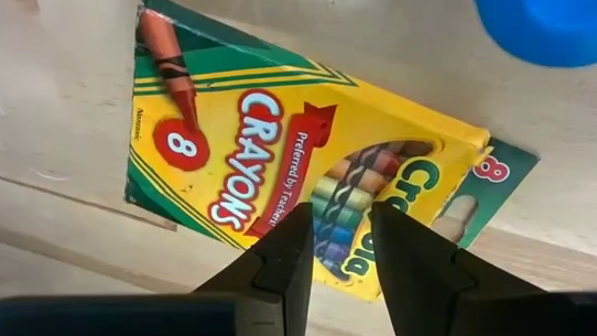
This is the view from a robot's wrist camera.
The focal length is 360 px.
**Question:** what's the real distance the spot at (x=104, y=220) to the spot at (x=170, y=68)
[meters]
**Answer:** roughly 0.093 meters

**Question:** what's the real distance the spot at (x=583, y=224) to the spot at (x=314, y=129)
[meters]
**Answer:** roughly 0.084 meters

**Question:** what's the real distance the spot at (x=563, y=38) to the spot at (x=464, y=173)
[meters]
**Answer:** roughly 0.039 meters

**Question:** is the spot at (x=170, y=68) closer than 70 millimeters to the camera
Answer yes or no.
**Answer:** no

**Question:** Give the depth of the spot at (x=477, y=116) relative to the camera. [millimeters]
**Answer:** roughly 94 millimeters

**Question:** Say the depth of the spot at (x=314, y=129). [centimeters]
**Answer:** roughly 9.6 centimeters

